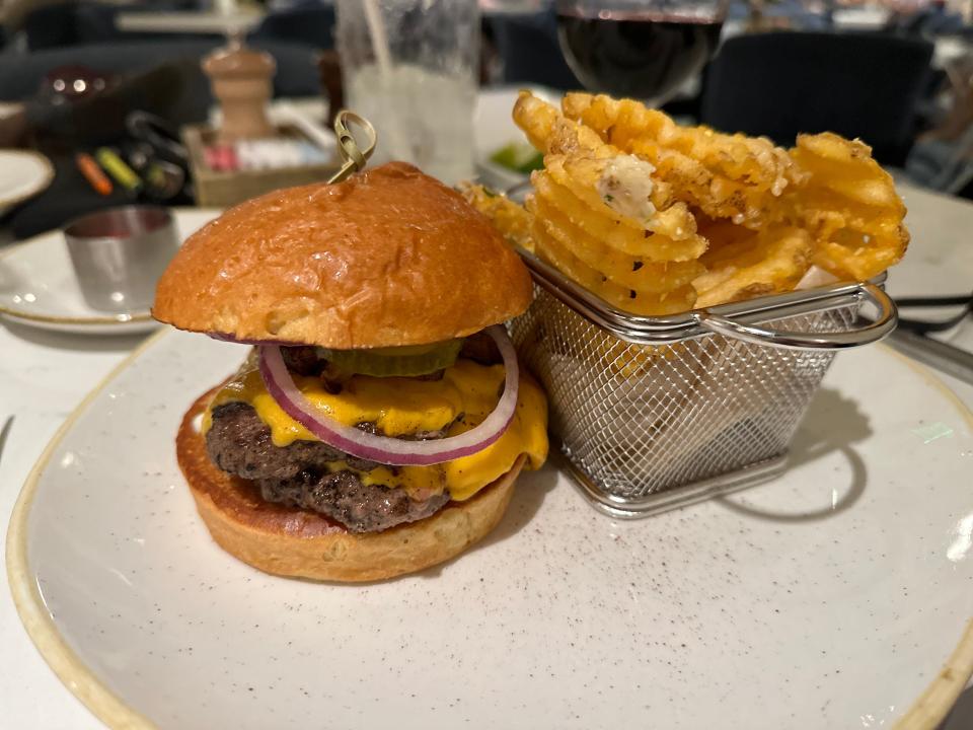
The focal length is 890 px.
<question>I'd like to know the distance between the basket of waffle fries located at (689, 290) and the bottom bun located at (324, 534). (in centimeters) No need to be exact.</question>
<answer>13cm</answer>
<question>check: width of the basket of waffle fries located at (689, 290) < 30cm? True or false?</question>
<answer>true</answer>
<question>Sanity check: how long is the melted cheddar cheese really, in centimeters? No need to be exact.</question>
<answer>10cm</answer>
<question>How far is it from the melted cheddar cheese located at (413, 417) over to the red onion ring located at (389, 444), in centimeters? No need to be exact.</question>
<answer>1cm</answer>
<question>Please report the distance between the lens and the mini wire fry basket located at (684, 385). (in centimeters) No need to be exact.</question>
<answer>29cm</answer>
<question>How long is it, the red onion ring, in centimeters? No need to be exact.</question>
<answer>7cm</answer>
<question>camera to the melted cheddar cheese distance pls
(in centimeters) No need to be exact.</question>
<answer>27cm</answer>
